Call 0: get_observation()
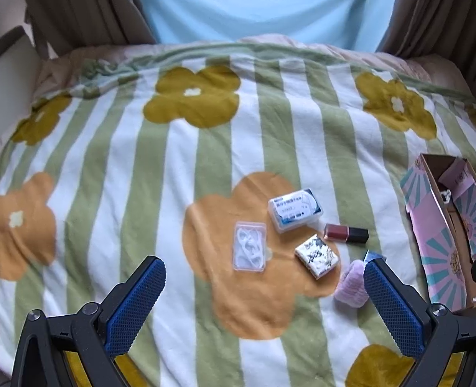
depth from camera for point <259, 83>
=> About 58.8 cm.
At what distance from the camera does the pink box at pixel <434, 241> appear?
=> About 31.2 cm.
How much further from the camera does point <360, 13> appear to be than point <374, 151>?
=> About 26.8 cm.
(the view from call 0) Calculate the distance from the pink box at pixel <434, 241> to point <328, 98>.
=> About 44.1 cm.
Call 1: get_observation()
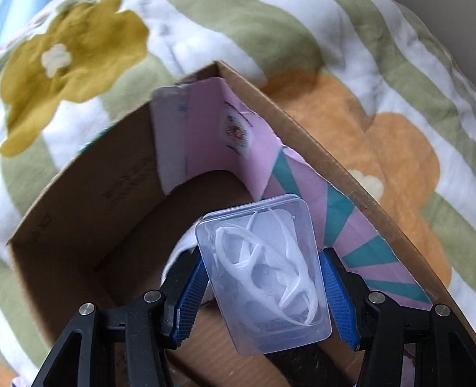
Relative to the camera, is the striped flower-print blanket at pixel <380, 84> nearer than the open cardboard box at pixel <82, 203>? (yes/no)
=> No.
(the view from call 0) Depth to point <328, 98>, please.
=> About 55.6 cm.
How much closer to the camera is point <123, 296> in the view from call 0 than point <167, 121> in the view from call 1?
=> 5.1 cm.
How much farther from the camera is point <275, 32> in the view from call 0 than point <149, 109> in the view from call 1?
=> 76.2 cm.
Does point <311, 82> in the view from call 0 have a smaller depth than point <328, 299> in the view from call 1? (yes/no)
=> No.
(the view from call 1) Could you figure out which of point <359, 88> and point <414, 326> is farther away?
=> Point <359, 88>.
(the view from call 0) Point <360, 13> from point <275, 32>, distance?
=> About 42.2 cm.
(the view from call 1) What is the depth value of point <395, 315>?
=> About 5.9 cm.
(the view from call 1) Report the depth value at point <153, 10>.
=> About 20.8 cm.
